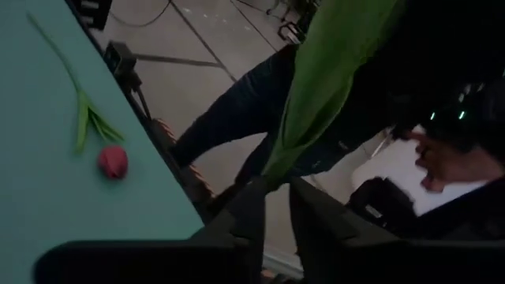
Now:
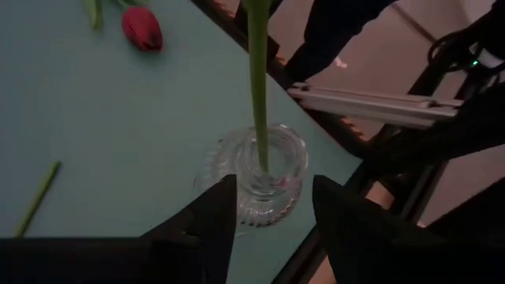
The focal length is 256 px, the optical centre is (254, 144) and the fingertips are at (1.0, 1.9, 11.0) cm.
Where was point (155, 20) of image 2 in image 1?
[127, 159]
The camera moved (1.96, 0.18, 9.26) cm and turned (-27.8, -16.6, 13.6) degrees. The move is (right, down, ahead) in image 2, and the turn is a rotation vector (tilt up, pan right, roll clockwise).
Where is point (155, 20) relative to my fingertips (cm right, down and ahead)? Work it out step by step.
Match in image 1: (127, 159)
Lens distortion: small
With the camera's turn undone = (127, 159) rotated by (27.8, 16.6, -13.6) degrees = (197, 54)
Disparity in x = 197 - 155 = 42 px
Pixels from centre = 197 - 254 = -57 px
Depth = (focal length * move right - pixels from centre * move ahead) / disparity = (256 * 1.96 - (-57) * 9.26) / 42 = (501.76 - (-527.82)) / 42 = 1029.58 / 42 = 24.5 cm
Right of the camera ≈ -9.6 cm
Down from the camera ≈ -12.0 cm
Offset = (right, down, depth) - fingertips = (-9.6, -12.0, 24.5) - (1.0, 1.9, 11.0) = (-10.6, -13.9, 13.5) cm
If I closed now, would that point be between the fingertips? no
